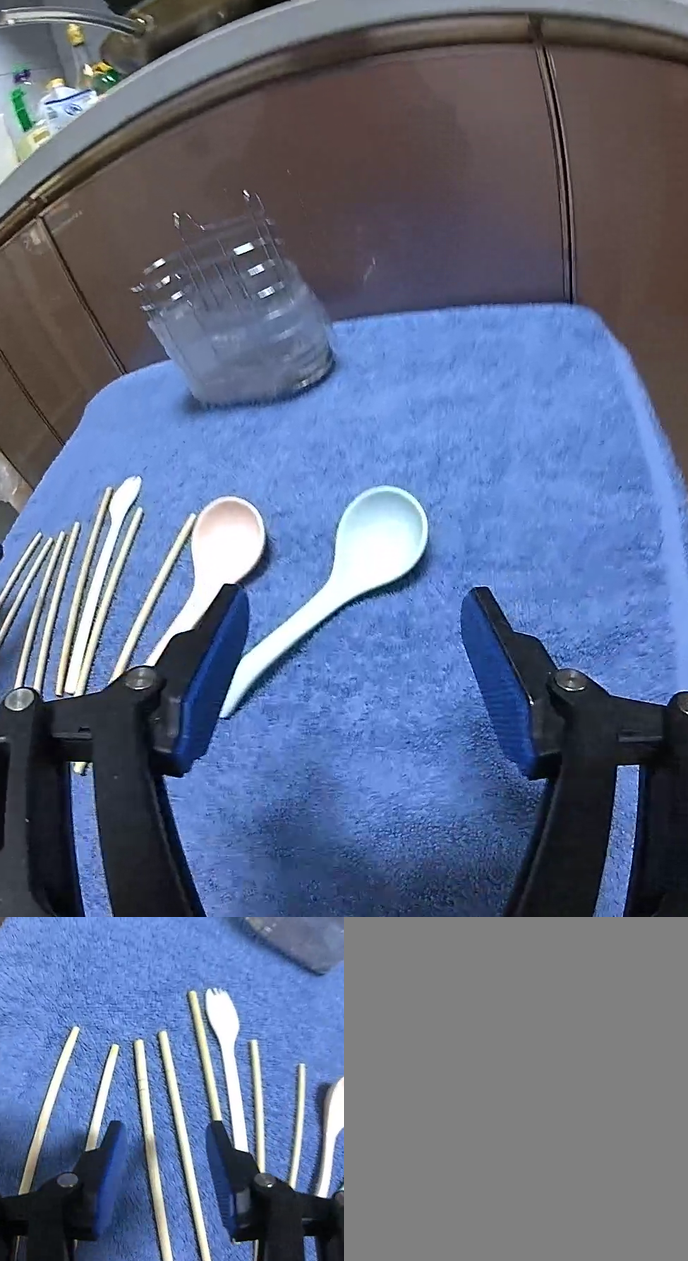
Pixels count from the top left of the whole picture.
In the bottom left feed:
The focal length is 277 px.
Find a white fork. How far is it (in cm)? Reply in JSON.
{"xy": [226, 1044], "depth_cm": 20.8}
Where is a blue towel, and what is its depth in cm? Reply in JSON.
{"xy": [125, 940], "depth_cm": 20.6}
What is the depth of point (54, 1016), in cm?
17.0
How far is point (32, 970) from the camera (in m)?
0.17
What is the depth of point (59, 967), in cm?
18.1
